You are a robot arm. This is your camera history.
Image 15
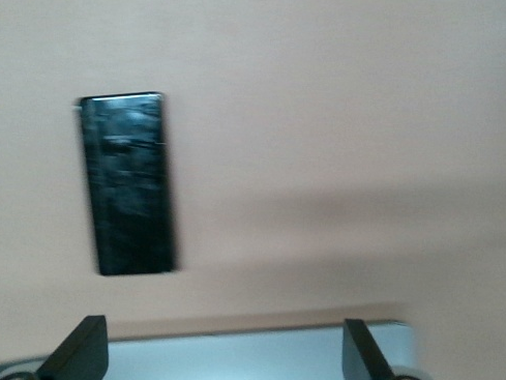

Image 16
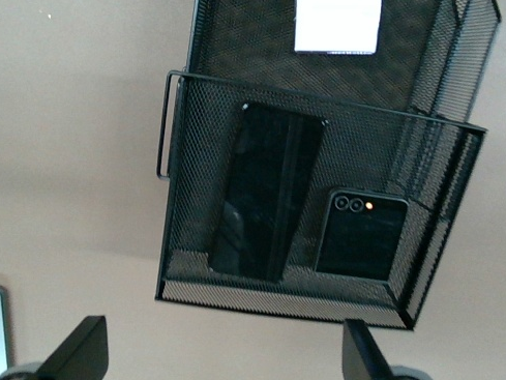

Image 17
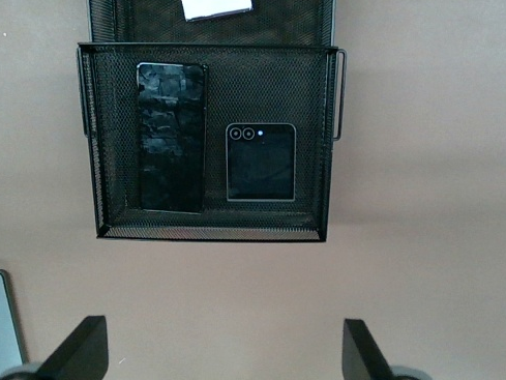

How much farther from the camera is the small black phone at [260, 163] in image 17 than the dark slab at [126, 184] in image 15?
6.7 cm
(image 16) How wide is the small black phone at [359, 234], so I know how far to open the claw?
6.8 cm
